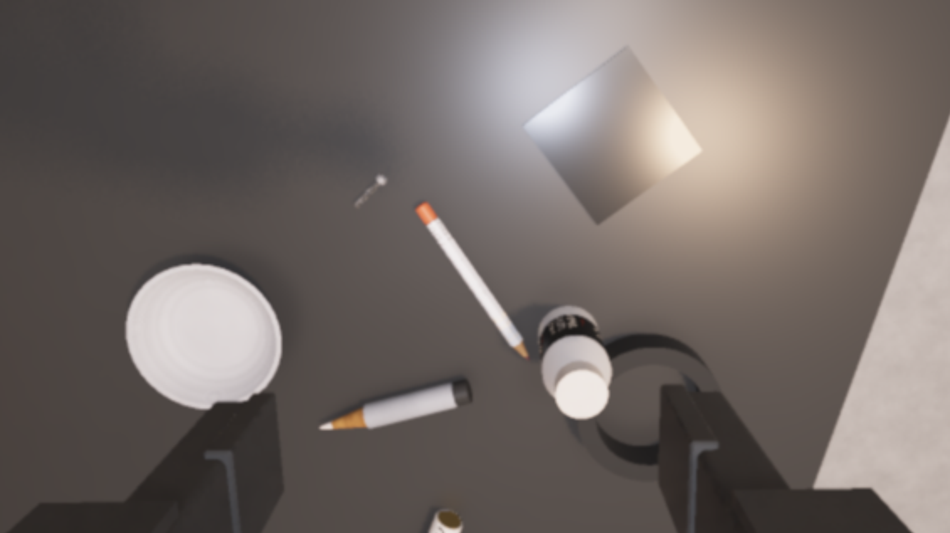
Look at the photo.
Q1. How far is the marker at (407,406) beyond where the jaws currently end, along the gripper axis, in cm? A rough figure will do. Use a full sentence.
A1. The forward distance from the fingertips along the gripper's axis to the marker at (407,406) is 28cm.

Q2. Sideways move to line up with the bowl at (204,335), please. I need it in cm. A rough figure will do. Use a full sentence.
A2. The side-to-side move that centers the gripper on the bowl at (204,335) is 20cm to the left.

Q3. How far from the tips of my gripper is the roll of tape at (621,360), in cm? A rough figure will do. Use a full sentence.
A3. The gap between the jaw tips and the roll of tape at (621,360) is about 30cm.

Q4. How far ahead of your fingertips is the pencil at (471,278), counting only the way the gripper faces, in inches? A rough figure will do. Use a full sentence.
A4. To be level with the pencil at (471,278), the gripper must still advance 11in.

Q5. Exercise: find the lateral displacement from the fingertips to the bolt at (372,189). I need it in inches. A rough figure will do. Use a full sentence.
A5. The lateral shift required before the jaws line up with the bolt at (372,189) is 3in to the left.

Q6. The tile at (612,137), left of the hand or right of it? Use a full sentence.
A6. From the hand's current position, the tile at (612,137) is to the right.

